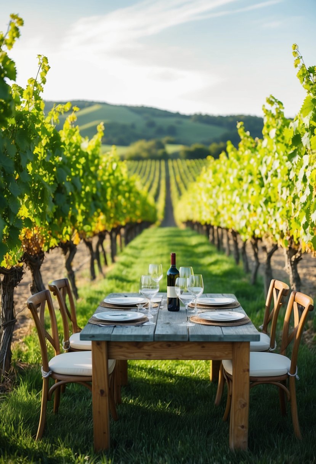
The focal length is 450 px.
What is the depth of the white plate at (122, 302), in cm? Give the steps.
Edge pixels: (103, 301), (148, 301)
True size ≈ 32.9 cm
Size in the image = 148 - 103 = 45 px
Distance from the camera = focal length × true size / size in the image = 450 × 32.9 / 45 = 329.0 cm
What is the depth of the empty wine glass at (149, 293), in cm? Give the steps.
Edge pixels: (149, 275), (149, 324)
True size ≈ 31.6 cm
Size in the image = 324 - 275 = 49 px
Distance from the camera = focal length × true size / size in the image = 450 × 31.6 / 49 = 290.2 cm
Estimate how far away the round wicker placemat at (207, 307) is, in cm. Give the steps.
Edge pixels: (188, 307), (240, 305)
True size ≈ 37.5 cm
Size in the image = √((240 - 188)² + (307 - 305)²) = 52 px
Distance from the camera = focal length × true size / size in the image = 450 × 37.5 / 52 = 324.5 cm
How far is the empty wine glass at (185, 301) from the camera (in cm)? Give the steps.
Edge pixels: (181, 277), (189, 326)
True size ≈ 31.1 cm
Size in the image = √((189 - 181)² + (326 - 277)²) = 50 px
Distance from the camera = focal length × true size / size in the image = 450 × 31.1 / 50 = 279.9 cm
